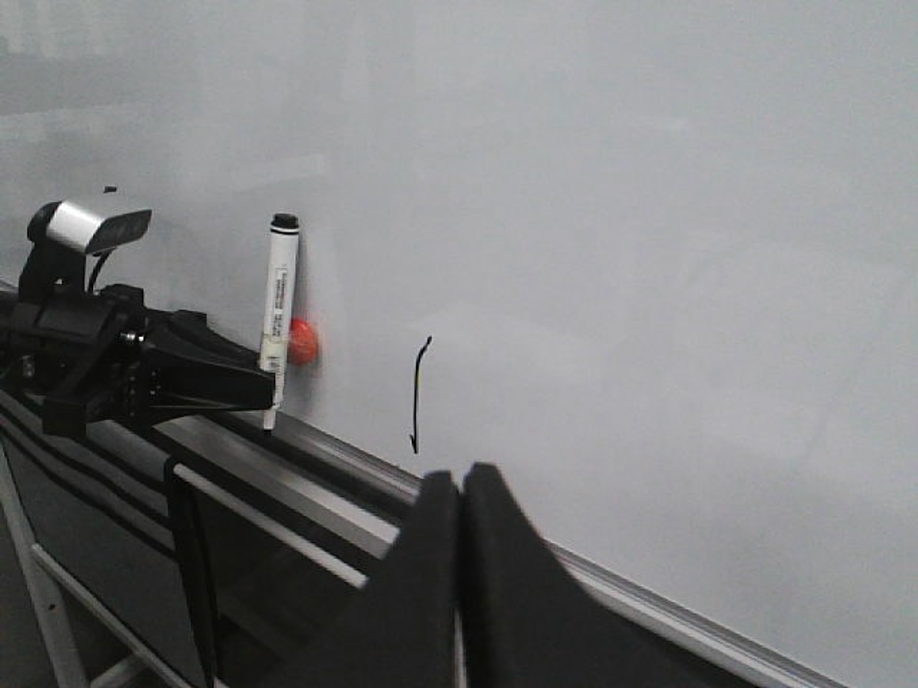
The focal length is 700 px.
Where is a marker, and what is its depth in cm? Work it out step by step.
Pixel: (284, 228)
Edges: (269, 432), (286, 213)
Size in pixels = √((286 - 269)² + (432 - 213)²) = 220 px
True size ≈ 13.2 cm
Depth = focal length · true size / size in pixels = 700 · 13.2 / 220 = 42.0 cm
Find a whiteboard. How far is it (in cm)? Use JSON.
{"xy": [639, 211], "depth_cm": 27.0}
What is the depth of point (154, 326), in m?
0.400
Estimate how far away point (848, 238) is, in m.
0.228
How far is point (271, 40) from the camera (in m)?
0.364
